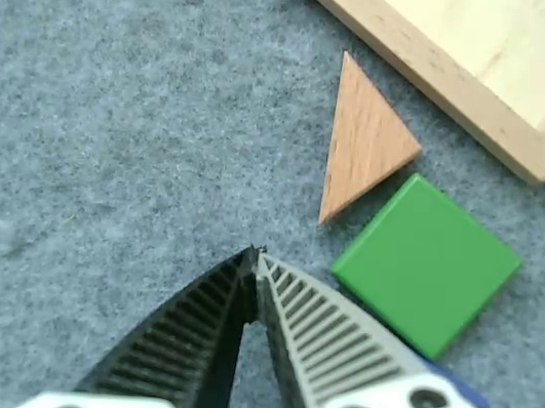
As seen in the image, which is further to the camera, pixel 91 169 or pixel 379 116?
pixel 91 169

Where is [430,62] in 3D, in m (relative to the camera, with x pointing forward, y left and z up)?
(0.122, -0.042, 0.038)

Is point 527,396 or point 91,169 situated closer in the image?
point 527,396

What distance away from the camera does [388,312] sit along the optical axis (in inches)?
4.56

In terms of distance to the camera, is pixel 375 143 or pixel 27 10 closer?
pixel 375 143

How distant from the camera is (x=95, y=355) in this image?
137mm

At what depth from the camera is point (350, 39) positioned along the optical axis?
0.430 feet

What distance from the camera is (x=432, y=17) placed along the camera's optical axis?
0.125 meters

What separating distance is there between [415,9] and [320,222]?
63 millimetres

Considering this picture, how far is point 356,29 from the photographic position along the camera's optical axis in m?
0.127

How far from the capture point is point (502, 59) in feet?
0.398

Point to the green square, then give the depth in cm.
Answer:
(426, 267), 11.5 cm

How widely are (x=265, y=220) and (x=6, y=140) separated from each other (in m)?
0.085

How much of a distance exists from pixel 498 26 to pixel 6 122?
5.76 inches

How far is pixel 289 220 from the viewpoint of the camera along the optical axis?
0.429ft

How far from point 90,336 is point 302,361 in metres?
0.078

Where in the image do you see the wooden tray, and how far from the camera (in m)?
(416, 50), 0.122 m

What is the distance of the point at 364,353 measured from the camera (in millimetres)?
86

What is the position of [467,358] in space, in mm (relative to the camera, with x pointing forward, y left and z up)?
(122, -51, -41)
